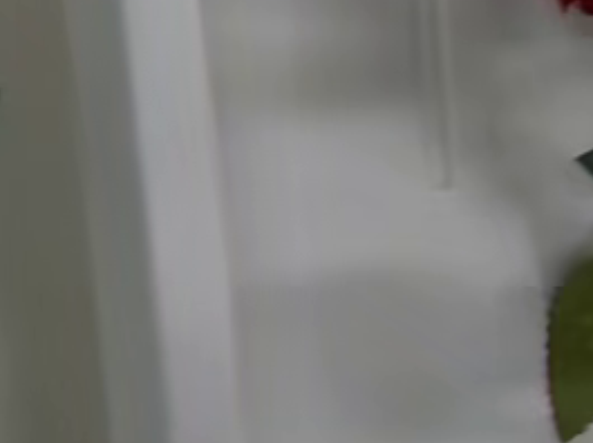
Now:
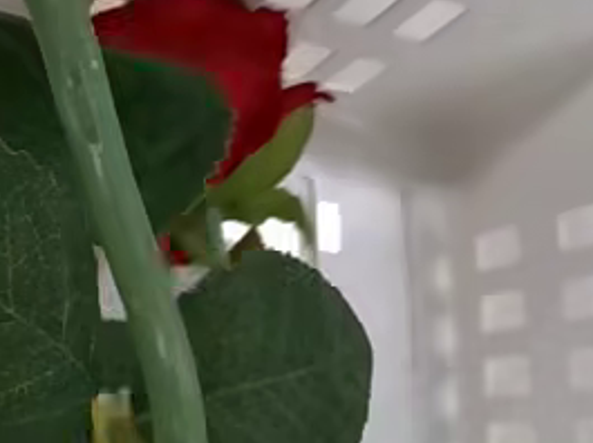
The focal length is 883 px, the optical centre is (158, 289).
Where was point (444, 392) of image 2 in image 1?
out of view
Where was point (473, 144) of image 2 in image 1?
out of view
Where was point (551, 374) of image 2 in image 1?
out of view
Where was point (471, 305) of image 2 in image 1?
out of view
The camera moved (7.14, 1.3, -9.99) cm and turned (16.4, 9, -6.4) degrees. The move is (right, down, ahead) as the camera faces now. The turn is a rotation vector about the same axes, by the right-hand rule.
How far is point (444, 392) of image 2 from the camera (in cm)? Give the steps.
In image 1: out of view, so can't triangulate
Estimated depth ≈ 35.2 cm
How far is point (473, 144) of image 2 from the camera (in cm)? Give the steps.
In image 1: out of view, so can't triangulate
Estimated depth ≈ 35.1 cm
